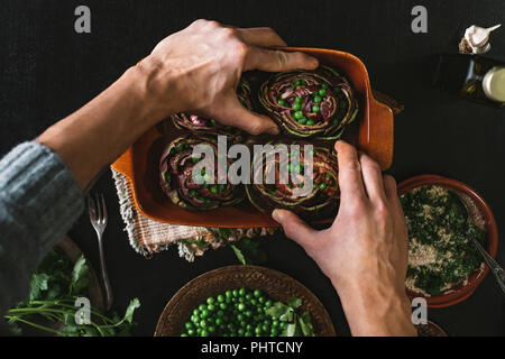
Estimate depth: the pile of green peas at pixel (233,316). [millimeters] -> About 1024 mm
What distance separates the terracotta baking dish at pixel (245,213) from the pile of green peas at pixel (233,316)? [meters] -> About 0.207 m
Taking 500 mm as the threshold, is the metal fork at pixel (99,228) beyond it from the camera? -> Yes
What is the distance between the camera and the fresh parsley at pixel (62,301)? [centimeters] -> About 98.3 cm
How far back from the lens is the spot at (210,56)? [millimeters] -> About 838 mm
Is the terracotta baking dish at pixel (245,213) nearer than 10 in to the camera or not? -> No
